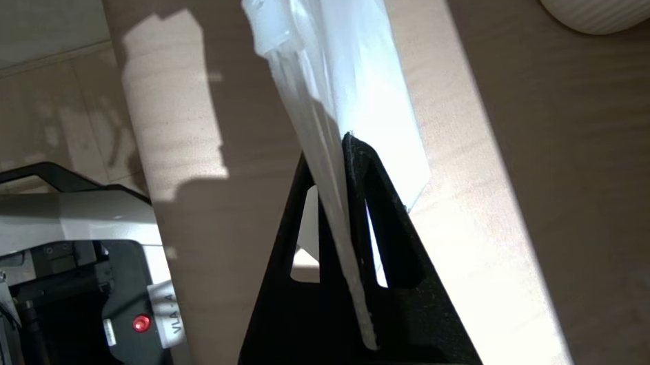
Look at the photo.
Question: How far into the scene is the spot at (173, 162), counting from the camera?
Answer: 9.7 in.

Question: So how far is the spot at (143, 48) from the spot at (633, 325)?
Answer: About 13.2 in apart.

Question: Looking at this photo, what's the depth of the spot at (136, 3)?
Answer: The spot at (136, 3) sits about 10.1 in away.

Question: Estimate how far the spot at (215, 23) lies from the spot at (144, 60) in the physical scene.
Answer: Best guess: 1.9 in.

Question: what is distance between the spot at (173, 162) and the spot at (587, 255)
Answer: About 9.9 in, straight-line.

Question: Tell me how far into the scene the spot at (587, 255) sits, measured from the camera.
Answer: About 10.9 in.

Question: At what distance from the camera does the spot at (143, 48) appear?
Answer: Close to 9.9 in.

